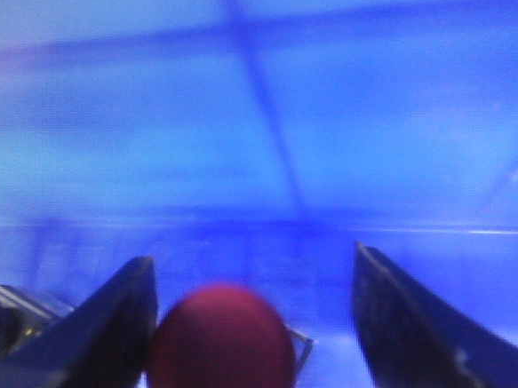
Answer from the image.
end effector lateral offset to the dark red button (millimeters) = 8 left
